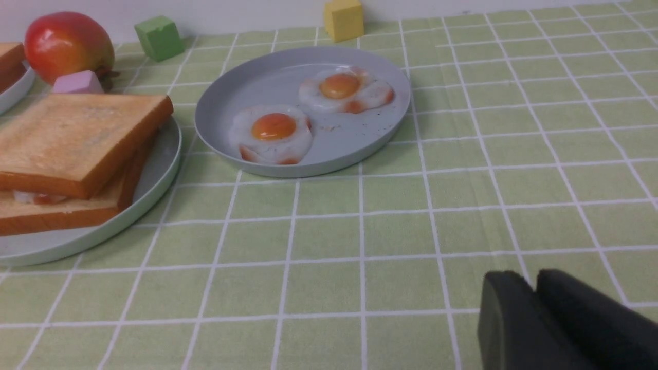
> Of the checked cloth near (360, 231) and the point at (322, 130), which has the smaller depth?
checked cloth near (360, 231)
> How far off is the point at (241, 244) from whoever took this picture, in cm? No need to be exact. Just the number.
31
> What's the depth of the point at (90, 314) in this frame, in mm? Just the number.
285
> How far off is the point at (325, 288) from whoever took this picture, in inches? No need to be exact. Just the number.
11
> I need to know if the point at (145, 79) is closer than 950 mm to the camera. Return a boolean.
True
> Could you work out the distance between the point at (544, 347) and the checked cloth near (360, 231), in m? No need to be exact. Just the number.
0.23
